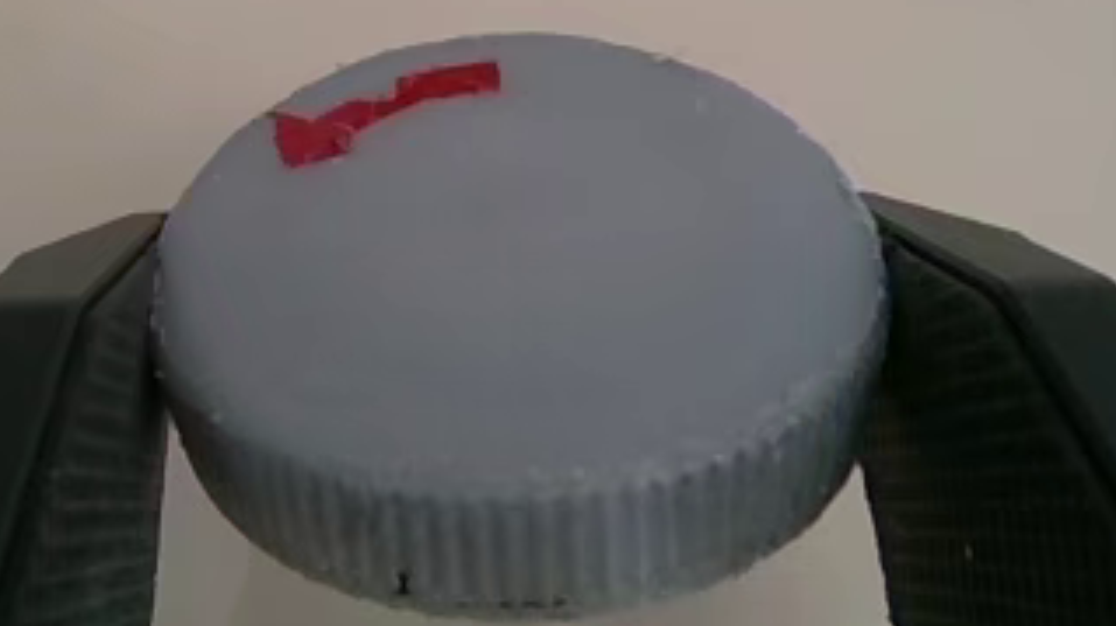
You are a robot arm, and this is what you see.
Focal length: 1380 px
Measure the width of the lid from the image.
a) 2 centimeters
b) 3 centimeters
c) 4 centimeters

c

